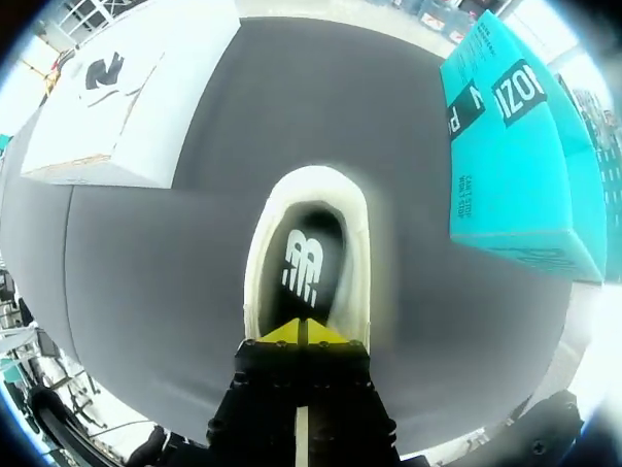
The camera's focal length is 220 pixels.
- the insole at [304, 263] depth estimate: 0.14 metres.
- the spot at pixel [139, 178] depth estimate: 0.16 metres.
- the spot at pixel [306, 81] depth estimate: 0.21 metres.
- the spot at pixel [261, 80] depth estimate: 0.21 metres.
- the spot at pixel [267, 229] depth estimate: 0.13 metres.
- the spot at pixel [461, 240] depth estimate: 0.20 metres.
